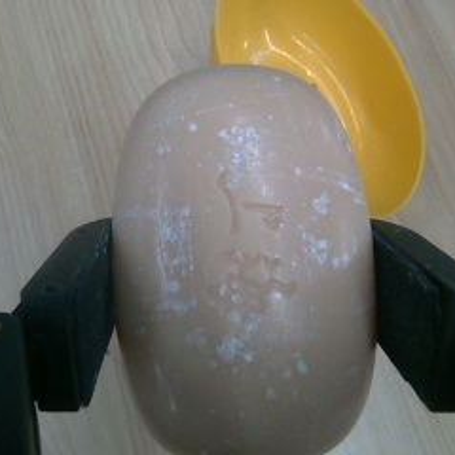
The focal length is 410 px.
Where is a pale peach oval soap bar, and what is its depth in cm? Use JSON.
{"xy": [243, 266], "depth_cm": 7.3}
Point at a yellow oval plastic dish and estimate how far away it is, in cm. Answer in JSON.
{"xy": [317, 38], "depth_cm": 19.9}
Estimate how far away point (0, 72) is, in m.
0.23
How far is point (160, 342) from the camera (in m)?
0.08
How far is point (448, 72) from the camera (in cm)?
23.7
